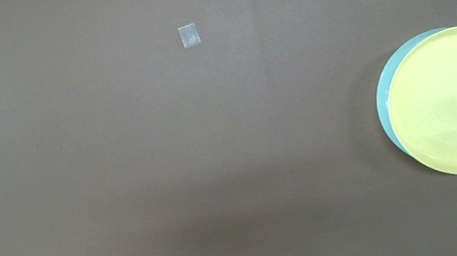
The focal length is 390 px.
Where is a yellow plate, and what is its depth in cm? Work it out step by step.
Position in the image: (449, 91)
Edge pixels: (449, 28), (449, 172)
Apparent size = 172 − 28 = 144 px
Actual size ≈ 18.0 cm
Distance = focal length × actual size / apparent size = 390 × 18.0 / 144 = 48.8 cm
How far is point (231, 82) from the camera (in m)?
0.534
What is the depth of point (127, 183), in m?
0.565
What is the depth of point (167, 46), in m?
0.539
